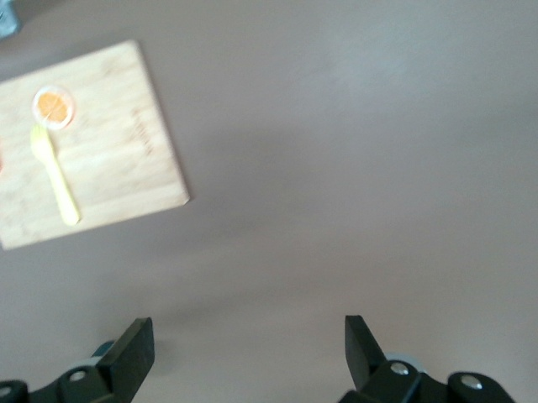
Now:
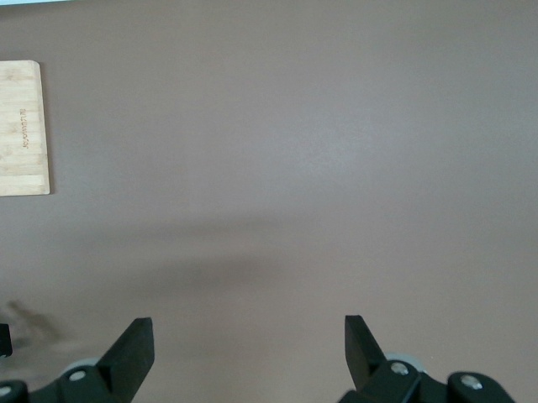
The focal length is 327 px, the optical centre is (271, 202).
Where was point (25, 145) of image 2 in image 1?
[150, 152]
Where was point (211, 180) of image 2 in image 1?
[383, 143]
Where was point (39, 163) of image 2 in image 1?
[171, 169]
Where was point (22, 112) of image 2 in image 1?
[134, 112]
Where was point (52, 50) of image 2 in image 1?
[147, 21]
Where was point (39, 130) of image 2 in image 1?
[160, 129]
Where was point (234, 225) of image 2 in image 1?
[420, 192]
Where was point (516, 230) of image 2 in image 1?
out of view
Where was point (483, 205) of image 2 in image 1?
out of view
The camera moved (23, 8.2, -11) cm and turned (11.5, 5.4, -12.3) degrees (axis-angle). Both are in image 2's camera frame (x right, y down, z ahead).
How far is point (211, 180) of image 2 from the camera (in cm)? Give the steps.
Same point in image 1: (383, 143)
Lens distortion: small
Without the rotation = (383, 143) rotated by (-11.5, -5.4, 12.3) degrees = (352, 230)
Disparity in x = 352 − 211 = 141 px
Pixels from centre = 352 − 271 = 81 px
Depth = (focal length × move right − pixels from centre × move ahead) / disparity = (327 × 23 − 81 × (-11)) / 141 = (7521 − (-891)) / 141 = 8412 / 141 = 59.7 cm
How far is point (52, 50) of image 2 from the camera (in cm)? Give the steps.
Same point in image 1: (147, 21)
Lens distortion: small
Without the rotation = (147, 21) rotated by (-11.5, -5.4, 12.3) degrees = (157, 71)
Disparity in x = 157 − 52 = 105 px
Pixels from centre = 157 − 271 = -114 px
Depth = (focal length × move right − pixels from centre × move ahead) / disparity = (327 × 23 − (-114) × (-11)) / 105 = (7521 − 1254) / 105 = 6267 / 105 = 59.7 cm
